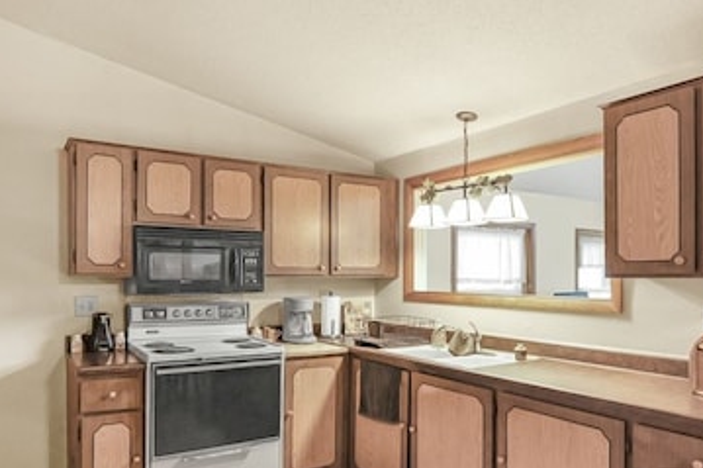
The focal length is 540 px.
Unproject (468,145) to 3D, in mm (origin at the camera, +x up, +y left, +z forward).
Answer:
(552, -746, 3478)

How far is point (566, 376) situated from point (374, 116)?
1904mm

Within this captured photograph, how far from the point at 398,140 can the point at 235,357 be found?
5.94 feet

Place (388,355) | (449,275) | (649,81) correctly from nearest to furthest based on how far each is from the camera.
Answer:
(649,81)
(388,355)
(449,275)

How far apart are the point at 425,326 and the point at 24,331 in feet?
7.93

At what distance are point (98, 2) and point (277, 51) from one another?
2.87ft

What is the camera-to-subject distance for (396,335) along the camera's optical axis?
3836mm

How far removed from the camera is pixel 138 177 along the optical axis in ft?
10.2

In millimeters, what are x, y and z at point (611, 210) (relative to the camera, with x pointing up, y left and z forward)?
(94, -1085, 2265)

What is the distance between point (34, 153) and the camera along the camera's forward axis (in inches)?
124

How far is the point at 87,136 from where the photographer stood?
3.30 m

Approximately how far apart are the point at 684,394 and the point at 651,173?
850 mm

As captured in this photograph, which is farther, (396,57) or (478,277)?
(478,277)

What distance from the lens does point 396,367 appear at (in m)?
2.99

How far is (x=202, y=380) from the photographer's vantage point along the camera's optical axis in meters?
2.87

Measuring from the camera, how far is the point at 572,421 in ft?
6.71

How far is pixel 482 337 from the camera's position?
3227 mm

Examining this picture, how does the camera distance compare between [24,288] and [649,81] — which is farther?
[24,288]

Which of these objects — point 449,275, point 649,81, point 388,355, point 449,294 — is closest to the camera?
point 649,81

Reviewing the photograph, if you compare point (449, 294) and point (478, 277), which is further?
point (478, 277)

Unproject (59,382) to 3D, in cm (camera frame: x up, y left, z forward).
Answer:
(-87, 170, 315)

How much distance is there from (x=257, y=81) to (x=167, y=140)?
760 millimetres

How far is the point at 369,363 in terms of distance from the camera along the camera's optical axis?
3.22 meters
